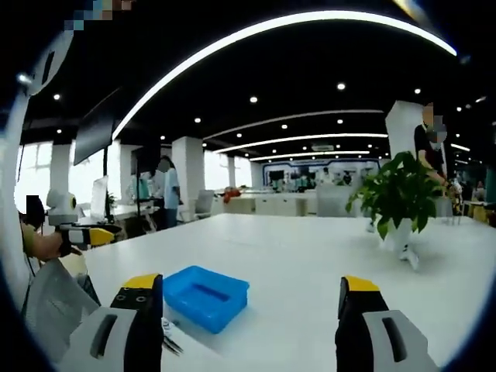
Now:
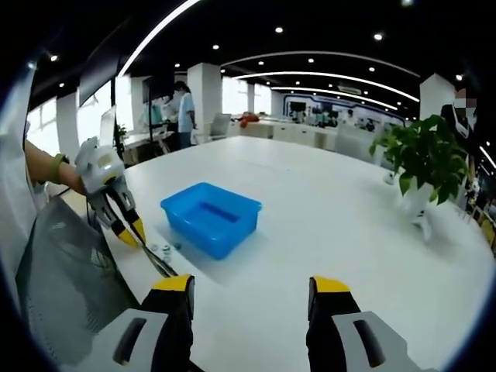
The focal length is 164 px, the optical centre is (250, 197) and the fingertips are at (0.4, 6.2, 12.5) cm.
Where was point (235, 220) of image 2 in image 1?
[227, 299]
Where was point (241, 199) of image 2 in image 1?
[230, 280]
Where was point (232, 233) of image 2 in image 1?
[225, 311]
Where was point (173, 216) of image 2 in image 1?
[169, 296]
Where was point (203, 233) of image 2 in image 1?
[199, 311]
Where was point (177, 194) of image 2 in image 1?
[171, 276]
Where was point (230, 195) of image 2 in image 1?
[220, 277]
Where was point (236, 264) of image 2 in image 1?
[232, 336]
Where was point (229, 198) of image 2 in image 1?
[220, 280]
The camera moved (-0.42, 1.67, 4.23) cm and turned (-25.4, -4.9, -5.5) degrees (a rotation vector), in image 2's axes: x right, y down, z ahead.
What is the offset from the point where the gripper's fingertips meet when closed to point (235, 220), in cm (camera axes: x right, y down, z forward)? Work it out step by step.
Match in image 1: (227, 299)
Lens distortion: too large to triangulate
Depth ≈ 32.3 cm
Right of the camera ≈ -2.8 cm
Down from the camera ≈ 4.5 cm
Offset = (right, down, depth) - fingertips = (-2.8, 4.5, 32.3) - (0.4, 6.2, 12.5) = (-3.2, -1.7, 19.8) cm
Would the fingertips close on that exact spot? no
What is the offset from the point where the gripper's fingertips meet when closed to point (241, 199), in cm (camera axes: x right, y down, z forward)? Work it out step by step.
Match in image 1: (230, 280)
Lens distortion: small
Without the rotation = (230, 280) rotated by (25.4, 4.9, 5.5) degrees = (242, 200)
Shift in x = 242 - 241 = 1 px, too small to triangulate
Depth ≈ 30.8 cm
Right of the camera = (x - centre x) * depth / focal length = (241 - 250) * 30.8 / 164 = -1.7 cm
Down from the camera = (y - centre y) * depth / focal length = (199 - 197) * 30.8 / 164 = 0.4 cm
Offset = (right, down, depth) - fingertips = (-1.7, 0.4, 30.8) - (0.4, 6.2, 12.5) = (-2.1, -5.8, 18.3) cm
Would the fingertips close on that exact spot? no
